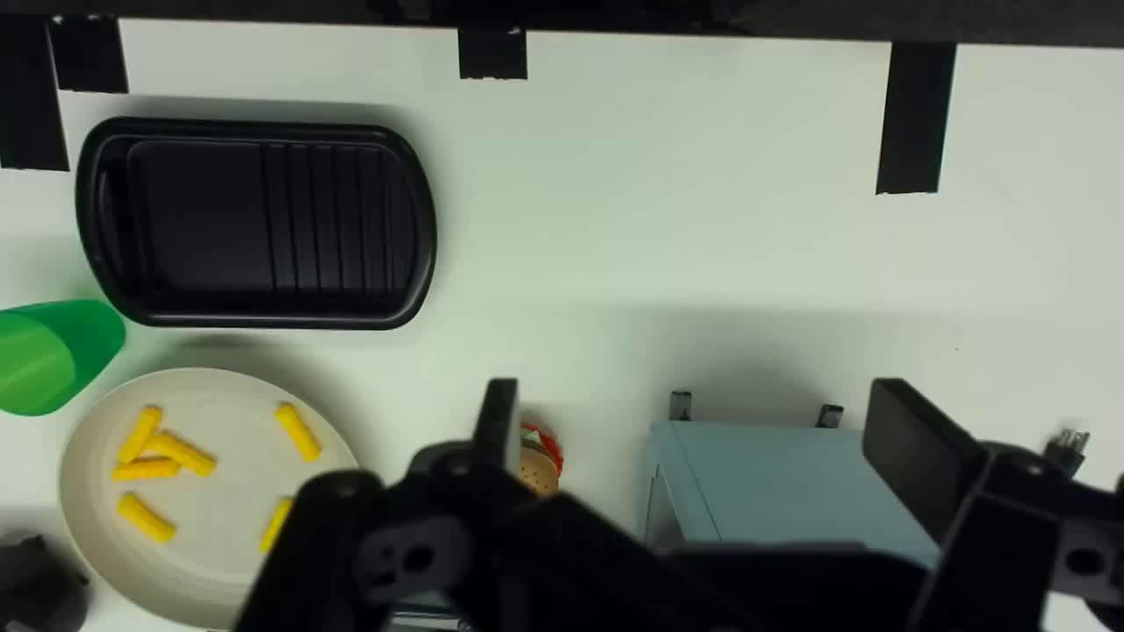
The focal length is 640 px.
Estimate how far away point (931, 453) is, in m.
0.130
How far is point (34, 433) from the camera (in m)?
0.546
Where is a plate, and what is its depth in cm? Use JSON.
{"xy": [233, 408], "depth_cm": 54.1}
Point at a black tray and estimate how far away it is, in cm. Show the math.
Position in the image: (210, 220)
Endpoints: (77, 220), (436, 226)
Span in pixels = √((436 - 77)² + (226 - 220)²) = 359 px
Actual span ≈ 25.7 cm
Distance from the camera = focal length · actual span / span in pixels = 640 · 25.7 / 359 = 45.8 cm
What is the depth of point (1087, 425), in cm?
58.2
